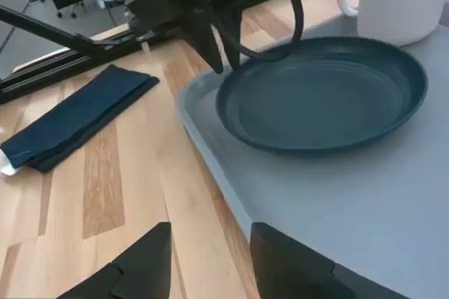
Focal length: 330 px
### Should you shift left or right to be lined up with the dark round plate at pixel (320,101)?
right

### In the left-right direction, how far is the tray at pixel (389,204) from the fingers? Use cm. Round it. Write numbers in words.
fifteen centimetres right

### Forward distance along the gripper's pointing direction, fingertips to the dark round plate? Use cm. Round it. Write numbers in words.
twenty-six centimetres

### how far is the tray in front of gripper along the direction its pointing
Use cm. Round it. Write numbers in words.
fourteen centimetres

